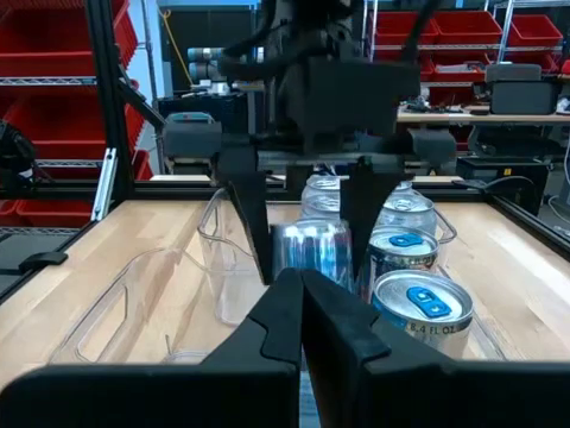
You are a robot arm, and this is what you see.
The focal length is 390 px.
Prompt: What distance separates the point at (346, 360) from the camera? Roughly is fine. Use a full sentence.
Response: The point at (346, 360) lies at roughly 7 cm from the camera.

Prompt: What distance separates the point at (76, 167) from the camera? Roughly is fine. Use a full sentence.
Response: The point at (76, 167) lies at roughly 174 cm from the camera.

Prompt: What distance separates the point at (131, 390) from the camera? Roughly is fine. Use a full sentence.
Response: The point at (131, 390) lies at roughly 3 cm from the camera.

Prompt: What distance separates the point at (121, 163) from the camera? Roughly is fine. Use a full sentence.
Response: The point at (121, 163) lies at roughly 76 cm from the camera.

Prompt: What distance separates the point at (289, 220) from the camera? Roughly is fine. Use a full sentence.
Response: The point at (289, 220) lies at roughly 68 cm from the camera.

